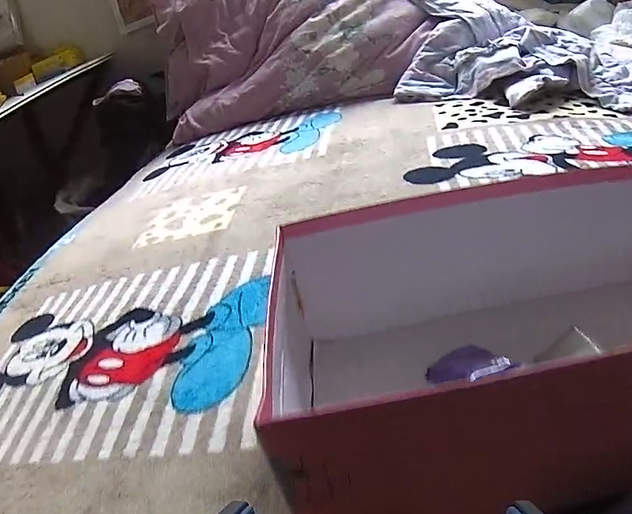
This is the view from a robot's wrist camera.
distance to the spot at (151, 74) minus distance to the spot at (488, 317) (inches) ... 51.8
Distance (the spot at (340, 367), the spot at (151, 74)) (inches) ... 62.0
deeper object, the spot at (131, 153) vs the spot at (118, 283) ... spot at (131, 153)
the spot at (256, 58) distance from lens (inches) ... 47.3
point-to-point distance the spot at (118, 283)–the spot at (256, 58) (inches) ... 27.6
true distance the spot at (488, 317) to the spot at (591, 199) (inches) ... 4.8
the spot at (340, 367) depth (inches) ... 16.9
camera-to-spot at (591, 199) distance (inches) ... 16.0
